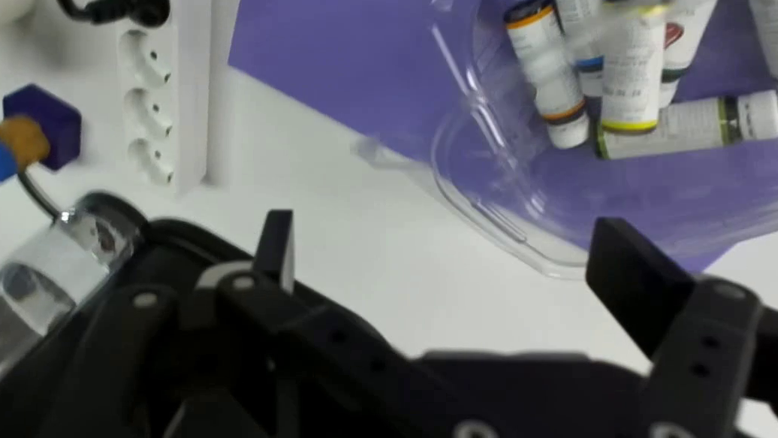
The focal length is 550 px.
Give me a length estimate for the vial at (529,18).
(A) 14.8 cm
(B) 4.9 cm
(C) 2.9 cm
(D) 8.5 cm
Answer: D
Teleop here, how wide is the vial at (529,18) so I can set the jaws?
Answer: 2.2 cm
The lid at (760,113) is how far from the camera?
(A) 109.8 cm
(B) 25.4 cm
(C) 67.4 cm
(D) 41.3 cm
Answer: B
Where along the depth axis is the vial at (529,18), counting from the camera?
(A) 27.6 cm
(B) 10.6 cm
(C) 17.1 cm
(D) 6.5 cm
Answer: A
